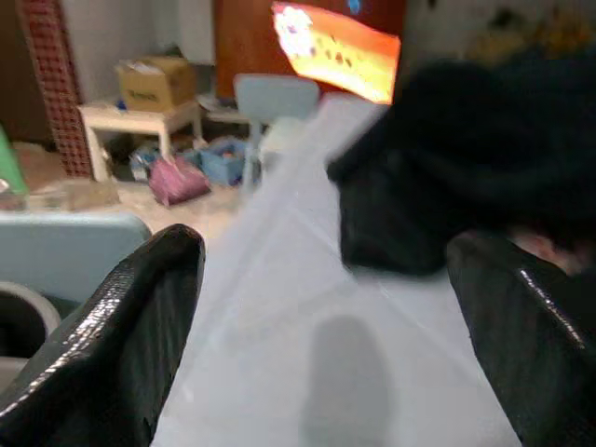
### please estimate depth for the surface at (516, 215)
20.8 cm

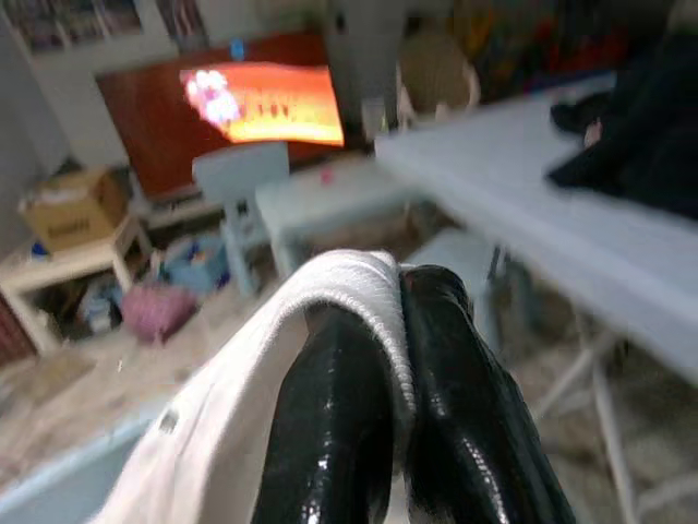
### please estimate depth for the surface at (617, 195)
37.6 cm

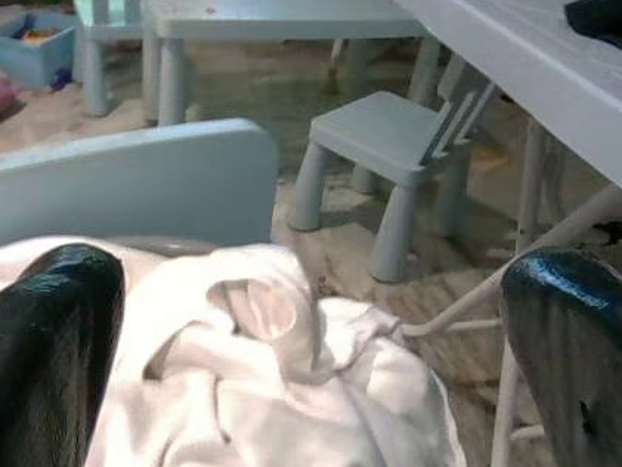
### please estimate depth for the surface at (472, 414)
104.8 cm

